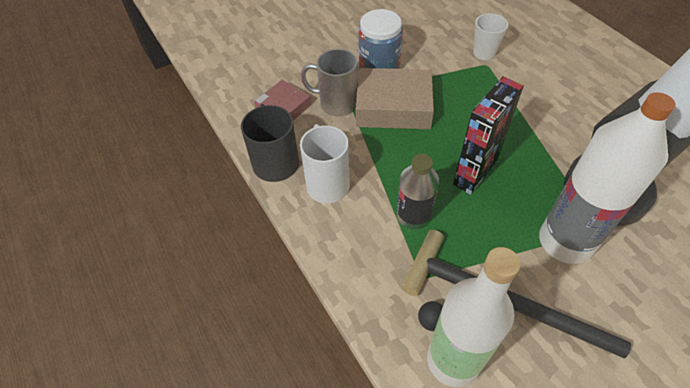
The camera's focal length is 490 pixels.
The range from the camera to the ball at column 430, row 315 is 698mm.
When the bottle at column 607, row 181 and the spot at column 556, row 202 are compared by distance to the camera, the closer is the bottle at column 607, row 181.
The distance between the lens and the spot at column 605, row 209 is 657mm.
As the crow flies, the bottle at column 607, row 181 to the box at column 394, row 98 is 428mm.
